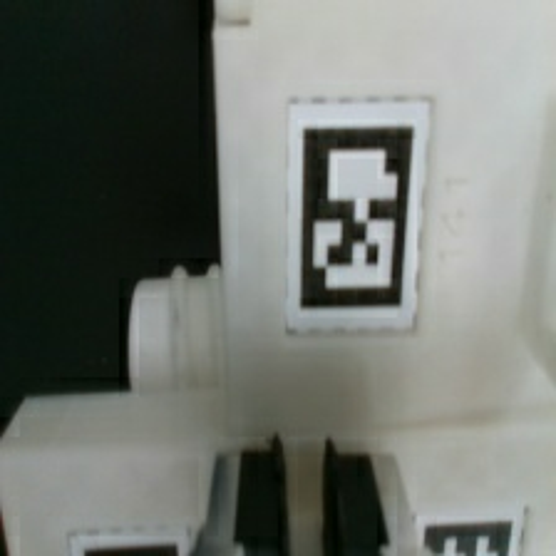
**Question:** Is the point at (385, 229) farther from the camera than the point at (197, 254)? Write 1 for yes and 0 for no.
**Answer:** 0

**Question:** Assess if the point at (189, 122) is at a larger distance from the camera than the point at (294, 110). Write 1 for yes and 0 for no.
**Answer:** 1

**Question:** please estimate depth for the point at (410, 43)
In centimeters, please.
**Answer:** The point at (410, 43) is at a depth of 6.6 centimetres.

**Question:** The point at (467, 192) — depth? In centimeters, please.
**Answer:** The camera is separated from the point at (467, 192) by 7.2 centimetres.

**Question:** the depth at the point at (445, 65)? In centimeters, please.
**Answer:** The camera sees the point at (445, 65) at a depth of 6.7 centimetres.

